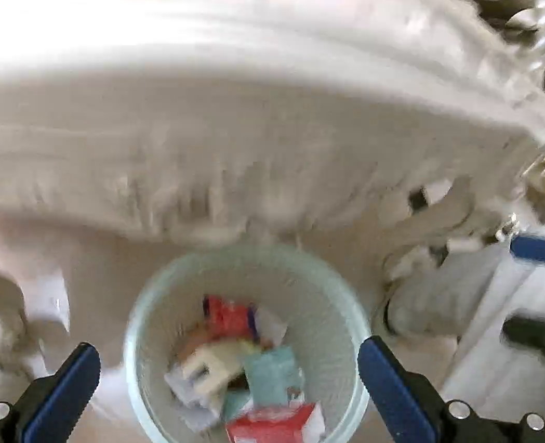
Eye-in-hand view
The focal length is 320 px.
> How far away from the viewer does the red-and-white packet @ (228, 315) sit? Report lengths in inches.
It's about 15.8in away.
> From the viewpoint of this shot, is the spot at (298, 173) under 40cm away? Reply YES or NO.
YES.
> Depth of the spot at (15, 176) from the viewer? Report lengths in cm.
Close to 15.0cm.
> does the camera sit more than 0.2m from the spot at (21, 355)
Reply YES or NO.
YES.
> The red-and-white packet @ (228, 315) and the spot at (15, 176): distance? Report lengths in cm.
It comes to 31.3cm.
